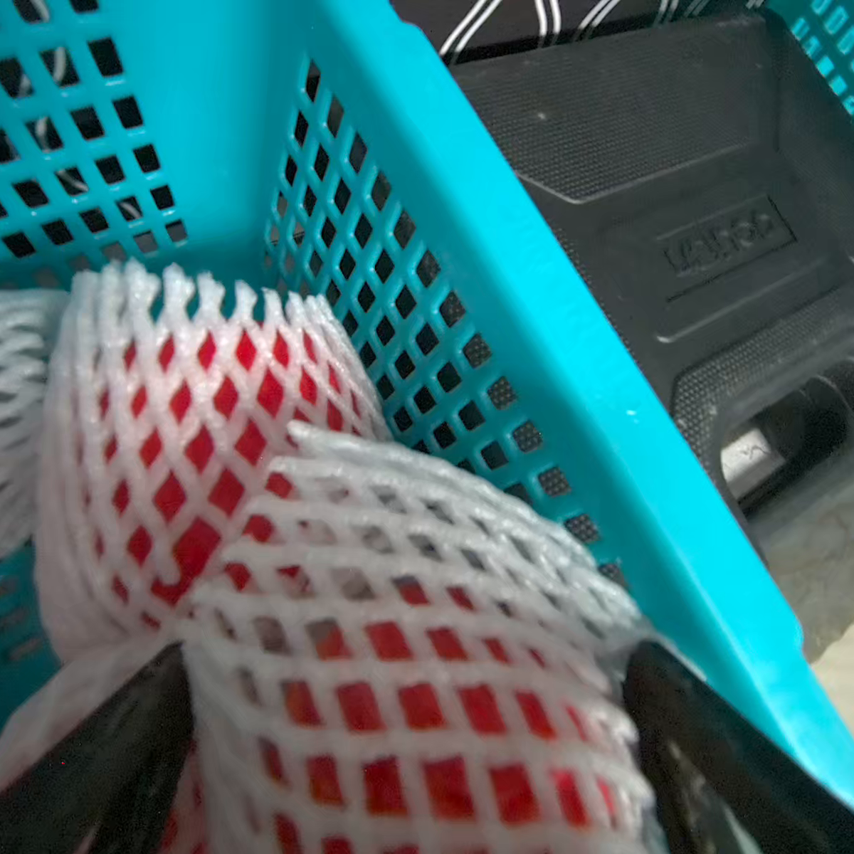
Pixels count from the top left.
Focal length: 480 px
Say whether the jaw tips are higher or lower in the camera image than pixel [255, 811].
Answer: higher
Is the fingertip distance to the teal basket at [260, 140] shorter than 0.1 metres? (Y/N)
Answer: N
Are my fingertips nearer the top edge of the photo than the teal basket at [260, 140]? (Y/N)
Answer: N
